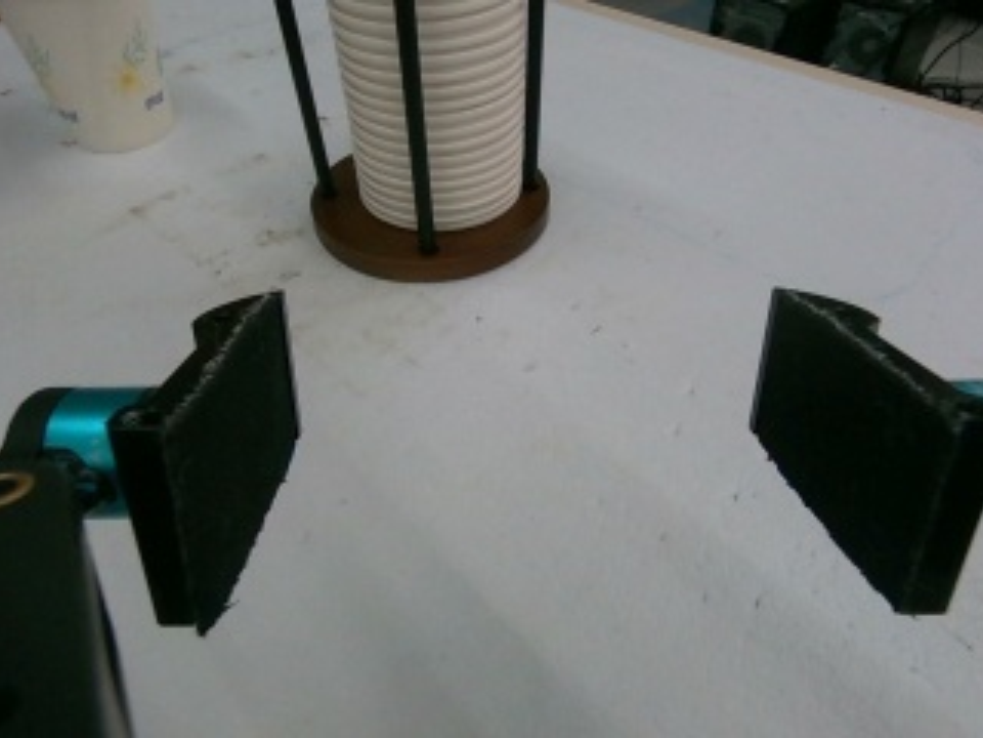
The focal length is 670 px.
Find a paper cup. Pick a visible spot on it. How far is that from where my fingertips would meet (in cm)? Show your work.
Where the fingertips would meet: pixel (525, 407), depth ≈ 11.2 cm
Paper cup: pixel (87, 38), depth ≈ 31.6 cm
Forward = object depth − fingertip depth = 31.6 − 11.2 = 20.4 cm
Right of the fingertips ≈ -19.2 cm
Down from the fingertips ≈ -16.4 cm
Distance = √(forward² + right² + down²) = √(20.4² + (-19.2)² + (-16.4)²) = 32.5 cm
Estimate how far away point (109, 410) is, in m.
0.081
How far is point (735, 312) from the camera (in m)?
0.256
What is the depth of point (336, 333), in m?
0.251
